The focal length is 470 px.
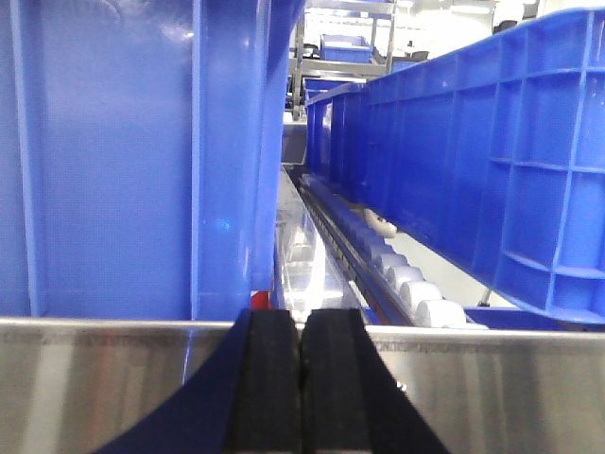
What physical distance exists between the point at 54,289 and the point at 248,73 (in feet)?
0.44

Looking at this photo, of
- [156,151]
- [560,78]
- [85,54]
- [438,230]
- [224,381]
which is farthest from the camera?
[438,230]

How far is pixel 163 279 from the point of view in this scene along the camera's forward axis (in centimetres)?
22.4

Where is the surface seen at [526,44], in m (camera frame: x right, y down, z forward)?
(0.130, -0.090, 0.267)

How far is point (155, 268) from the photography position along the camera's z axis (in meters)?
0.22

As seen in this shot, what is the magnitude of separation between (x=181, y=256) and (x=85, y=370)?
2.46 inches

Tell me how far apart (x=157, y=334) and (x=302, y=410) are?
147mm

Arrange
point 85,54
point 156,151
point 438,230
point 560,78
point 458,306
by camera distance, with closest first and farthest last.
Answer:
point 85,54 → point 156,151 → point 560,78 → point 458,306 → point 438,230

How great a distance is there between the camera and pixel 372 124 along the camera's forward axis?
0.57 metres

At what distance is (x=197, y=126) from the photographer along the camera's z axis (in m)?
0.21

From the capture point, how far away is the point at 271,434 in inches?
2.76

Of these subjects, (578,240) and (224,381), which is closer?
(224,381)

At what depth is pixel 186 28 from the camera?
18.8 cm

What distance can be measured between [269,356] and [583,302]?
226 millimetres

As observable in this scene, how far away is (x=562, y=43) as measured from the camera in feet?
0.79

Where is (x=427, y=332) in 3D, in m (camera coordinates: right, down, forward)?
(0.059, 0.057, 0.211)

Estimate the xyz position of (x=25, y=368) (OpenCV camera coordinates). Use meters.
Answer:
(-0.117, 0.071, 0.204)

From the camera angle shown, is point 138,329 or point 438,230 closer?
point 138,329

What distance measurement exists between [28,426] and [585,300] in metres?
0.28

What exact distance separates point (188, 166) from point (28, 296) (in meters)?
0.10

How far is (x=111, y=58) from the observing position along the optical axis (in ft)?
0.61

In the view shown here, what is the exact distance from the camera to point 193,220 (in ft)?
0.71

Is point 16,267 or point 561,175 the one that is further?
point 561,175
